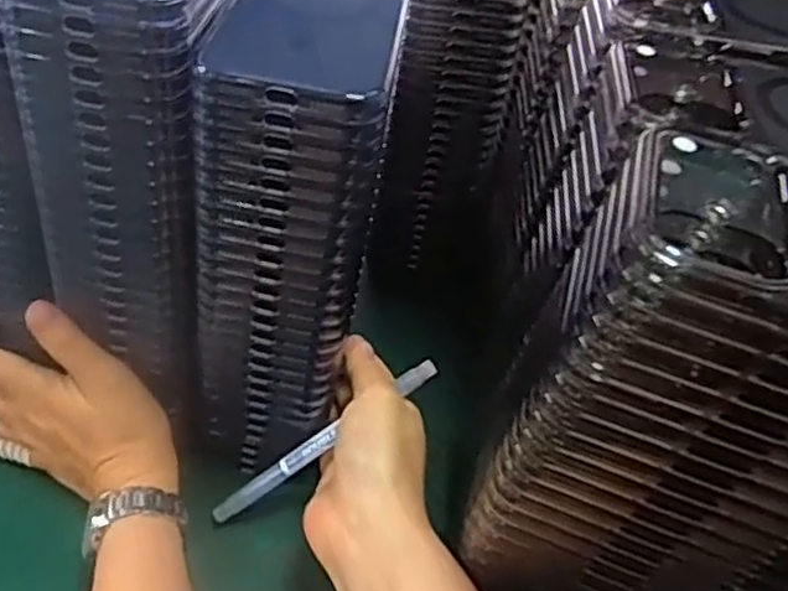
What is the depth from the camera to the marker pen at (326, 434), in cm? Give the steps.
Edge pixels: (212, 520), (434, 365)
Real size across the view ≈ 15.1 cm
Apparent size = sqrt((434 - 212)^2 + (520 - 365)^2) = 271 px
Focal length ≈ 750 px
Distance = focal length * real size / apparent size = 750 * 15.1 / 271 = 41.8 cm
